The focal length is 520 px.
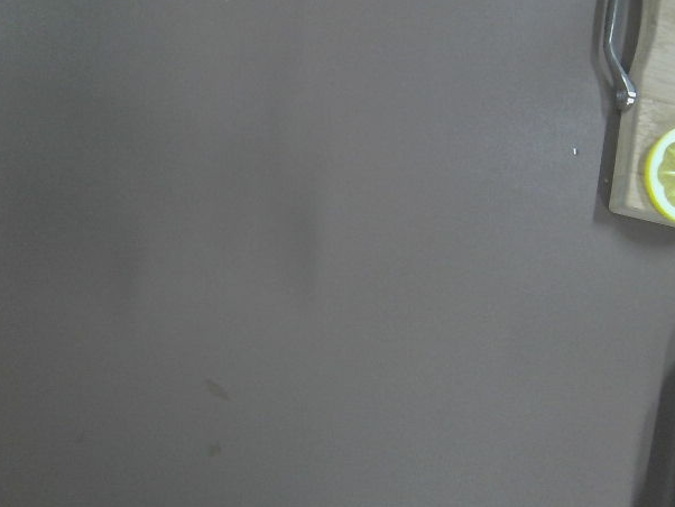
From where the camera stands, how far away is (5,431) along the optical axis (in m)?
0.252

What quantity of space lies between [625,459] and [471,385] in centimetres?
9.7

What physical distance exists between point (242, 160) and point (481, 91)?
0.140 metres

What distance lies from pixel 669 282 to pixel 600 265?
4.4cm

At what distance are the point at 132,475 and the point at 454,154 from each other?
23.6cm

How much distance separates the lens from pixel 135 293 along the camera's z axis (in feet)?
0.868

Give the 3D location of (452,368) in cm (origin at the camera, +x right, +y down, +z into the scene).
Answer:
(6.2, 6.2, 27.9)

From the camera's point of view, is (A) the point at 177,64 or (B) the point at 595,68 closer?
(A) the point at 177,64

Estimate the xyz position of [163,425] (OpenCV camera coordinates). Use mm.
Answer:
(-87, 86, 260)

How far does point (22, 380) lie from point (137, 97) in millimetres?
153

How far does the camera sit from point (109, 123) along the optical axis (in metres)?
0.271

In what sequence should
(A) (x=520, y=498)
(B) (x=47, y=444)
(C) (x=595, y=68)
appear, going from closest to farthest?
(B) (x=47, y=444) < (A) (x=520, y=498) < (C) (x=595, y=68)

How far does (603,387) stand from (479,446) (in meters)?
0.079

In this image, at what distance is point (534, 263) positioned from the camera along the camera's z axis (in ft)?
0.950

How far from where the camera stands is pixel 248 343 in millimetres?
268

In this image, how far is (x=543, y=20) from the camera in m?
0.305

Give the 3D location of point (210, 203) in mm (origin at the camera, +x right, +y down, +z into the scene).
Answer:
(-66, -26, 273)

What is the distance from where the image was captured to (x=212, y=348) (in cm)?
26.6

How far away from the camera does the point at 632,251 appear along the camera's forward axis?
297 millimetres

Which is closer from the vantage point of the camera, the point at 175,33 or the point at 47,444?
the point at 47,444

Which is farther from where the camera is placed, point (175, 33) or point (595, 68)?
point (595, 68)

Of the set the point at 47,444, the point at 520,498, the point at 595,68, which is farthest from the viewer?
the point at 595,68

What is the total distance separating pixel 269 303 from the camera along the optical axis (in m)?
0.271
